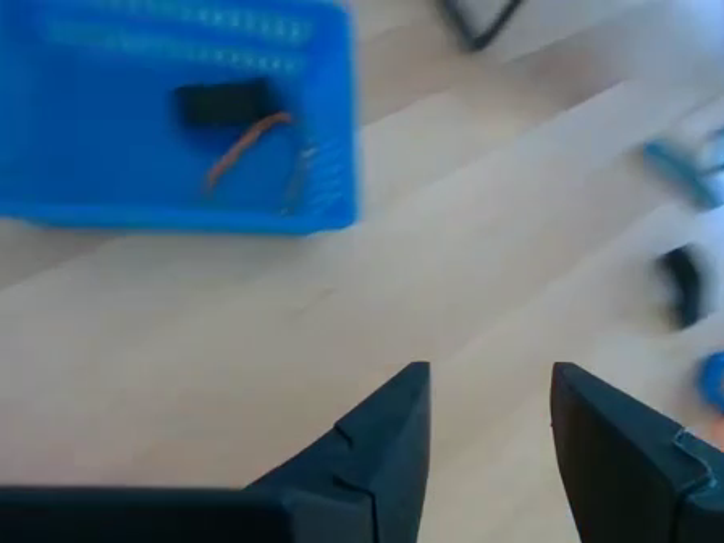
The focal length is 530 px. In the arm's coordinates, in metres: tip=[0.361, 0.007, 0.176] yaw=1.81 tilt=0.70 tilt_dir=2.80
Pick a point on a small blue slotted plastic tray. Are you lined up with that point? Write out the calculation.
Small blue slotted plastic tray: at (65, 147)
Going straight down, the gripper lands at: (316, 402)
Gap right in the image ≈ -0.125 m
Gap up in the image ≈ 0.117 m
Image right, in the arm's axes = (cos(yaw), sin(yaw)) = (cos(1.81), sin(1.81)) = (-0.237, 0.972)
Image up, in the arm's axes = (-sin(yaw), cos(yaw)) = (-0.972, -0.237)
Move = gap right × image right + gap up × image up = -0.125 × (-0.237, 0.972) + 0.117 × (-0.972, -0.237) = (-0.084, -0.149) m
New position = tip + move = (0.361, 0.007) + (-0.084, -0.149) = (0.277, -0.142) m
Distance to move = √((-0.084)² + (-0.149)²) = 0.171 m
Lined up (within 0.02 m)? 0.171 ≥ 0.02, so no
